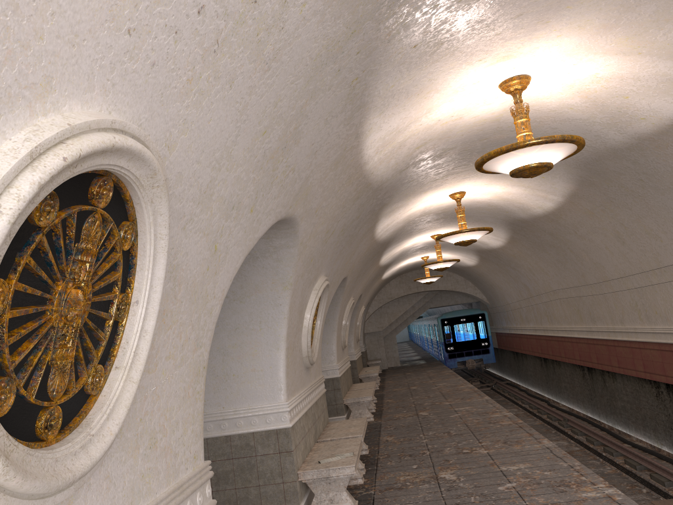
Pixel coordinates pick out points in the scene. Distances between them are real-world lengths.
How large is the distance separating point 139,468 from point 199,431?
0.82 m

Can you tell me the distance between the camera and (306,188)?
470 cm

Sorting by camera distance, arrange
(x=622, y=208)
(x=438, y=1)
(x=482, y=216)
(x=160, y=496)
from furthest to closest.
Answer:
(x=482, y=216)
(x=622, y=208)
(x=438, y=1)
(x=160, y=496)

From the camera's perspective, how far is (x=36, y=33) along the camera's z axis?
144 cm

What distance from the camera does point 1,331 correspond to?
5.21 ft

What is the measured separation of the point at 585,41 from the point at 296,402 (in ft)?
15.1

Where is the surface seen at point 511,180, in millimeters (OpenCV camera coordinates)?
(2863, -1176, 9526)

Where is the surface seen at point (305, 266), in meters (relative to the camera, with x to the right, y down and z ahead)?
(-0.33, 0.15, 6.30)

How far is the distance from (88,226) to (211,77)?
33.8 inches

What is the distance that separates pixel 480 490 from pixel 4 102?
609 centimetres

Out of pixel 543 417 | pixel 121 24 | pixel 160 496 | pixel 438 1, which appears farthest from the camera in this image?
pixel 543 417

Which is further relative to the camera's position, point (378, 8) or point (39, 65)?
point (378, 8)

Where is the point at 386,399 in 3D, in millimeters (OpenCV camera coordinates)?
(1287, 3809, 15115)

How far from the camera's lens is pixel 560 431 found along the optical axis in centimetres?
1362

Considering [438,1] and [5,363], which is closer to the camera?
[5,363]

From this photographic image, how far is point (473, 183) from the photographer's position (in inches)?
385

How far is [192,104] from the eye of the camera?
2.35 m

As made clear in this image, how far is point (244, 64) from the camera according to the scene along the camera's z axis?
257cm

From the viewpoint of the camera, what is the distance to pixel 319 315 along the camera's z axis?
8269 millimetres

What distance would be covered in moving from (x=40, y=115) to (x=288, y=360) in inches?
198

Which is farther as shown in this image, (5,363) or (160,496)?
(160,496)

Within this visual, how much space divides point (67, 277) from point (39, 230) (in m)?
0.22

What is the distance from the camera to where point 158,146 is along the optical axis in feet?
7.32
